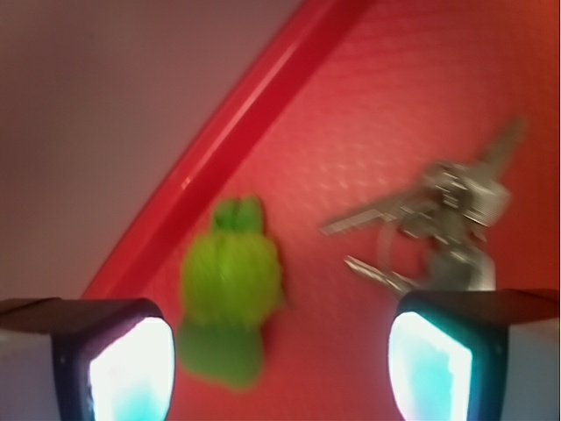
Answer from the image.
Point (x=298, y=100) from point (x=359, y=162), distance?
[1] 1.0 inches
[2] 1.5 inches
[2]
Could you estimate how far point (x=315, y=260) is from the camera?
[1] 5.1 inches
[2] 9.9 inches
[1]
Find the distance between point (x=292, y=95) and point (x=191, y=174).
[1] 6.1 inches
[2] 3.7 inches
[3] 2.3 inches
[3]
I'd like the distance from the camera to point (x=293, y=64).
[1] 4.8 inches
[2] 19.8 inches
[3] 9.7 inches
[1]
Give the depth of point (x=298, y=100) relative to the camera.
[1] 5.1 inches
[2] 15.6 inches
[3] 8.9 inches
[1]
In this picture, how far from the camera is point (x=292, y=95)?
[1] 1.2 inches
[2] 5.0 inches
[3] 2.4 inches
[2]
